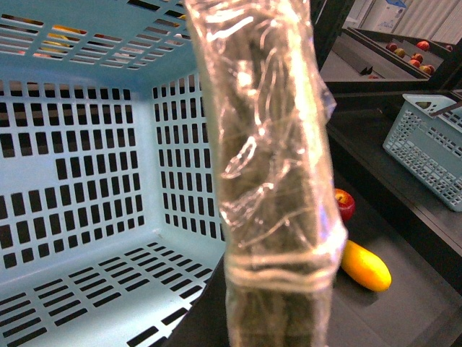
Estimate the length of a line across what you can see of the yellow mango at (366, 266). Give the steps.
Real span ≈ 6.6 cm
Edge pixels: (357, 282), (374, 254)
Span in the image = √((374 − 357)² + (282 − 254)²) = 33 px
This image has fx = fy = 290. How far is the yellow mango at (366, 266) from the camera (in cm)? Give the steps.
Distance from the camera = focal length × real span / span in the image = 290 × 6.6 / 33 = 58.0 cm
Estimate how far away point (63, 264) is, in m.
0.31
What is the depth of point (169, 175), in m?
0.36
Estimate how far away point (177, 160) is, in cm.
37.5
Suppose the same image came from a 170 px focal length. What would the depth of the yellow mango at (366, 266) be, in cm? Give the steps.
Distance from the camera = focal length × real span / span in the image = 170 × 6.6 / 33 = 34.0 cm
